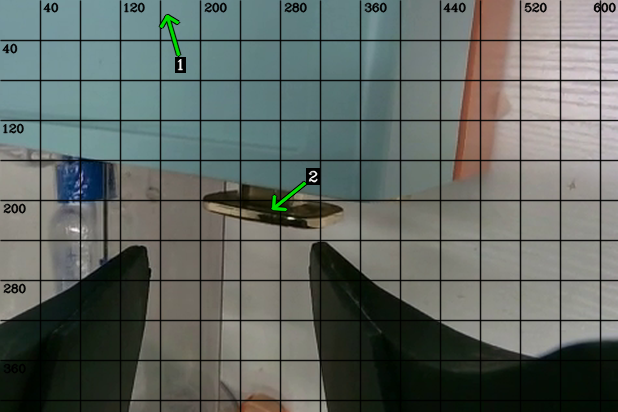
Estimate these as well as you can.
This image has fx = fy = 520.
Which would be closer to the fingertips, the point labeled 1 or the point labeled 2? The point labeled 2
